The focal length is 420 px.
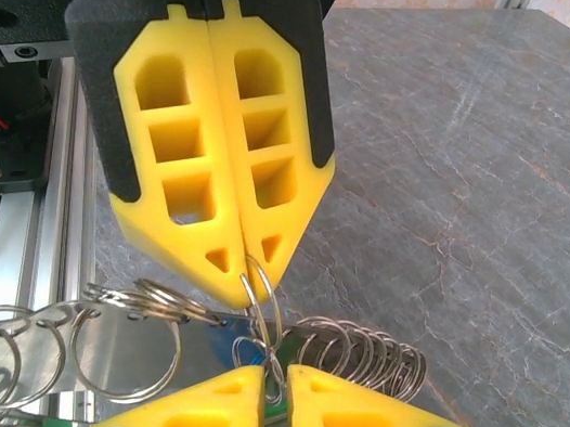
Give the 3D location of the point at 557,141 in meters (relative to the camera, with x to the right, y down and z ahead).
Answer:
(0.282, -0.075, 0.443)

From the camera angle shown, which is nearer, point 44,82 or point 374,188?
point 374,188

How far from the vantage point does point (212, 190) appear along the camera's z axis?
9.2cm

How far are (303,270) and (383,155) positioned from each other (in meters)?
0.156

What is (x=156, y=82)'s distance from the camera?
0.090 meters

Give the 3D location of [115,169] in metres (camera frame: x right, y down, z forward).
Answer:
(-0.034, -0.009, 0.084)

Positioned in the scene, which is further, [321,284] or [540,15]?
[540,15]

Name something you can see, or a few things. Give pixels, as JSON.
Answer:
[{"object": "thin silver ring", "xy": [263, 295]}]

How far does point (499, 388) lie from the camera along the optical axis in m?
0.245

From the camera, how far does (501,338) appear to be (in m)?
0.269

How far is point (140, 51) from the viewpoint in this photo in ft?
0.274

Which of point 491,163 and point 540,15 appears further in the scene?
point 540,15

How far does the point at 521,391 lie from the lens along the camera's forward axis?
0.805ft

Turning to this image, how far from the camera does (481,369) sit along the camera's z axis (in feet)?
0.830

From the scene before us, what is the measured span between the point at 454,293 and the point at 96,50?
0.273m

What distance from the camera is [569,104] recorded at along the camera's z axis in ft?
1.654

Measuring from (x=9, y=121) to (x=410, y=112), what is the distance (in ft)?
1.219

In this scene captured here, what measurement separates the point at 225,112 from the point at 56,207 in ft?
0.855
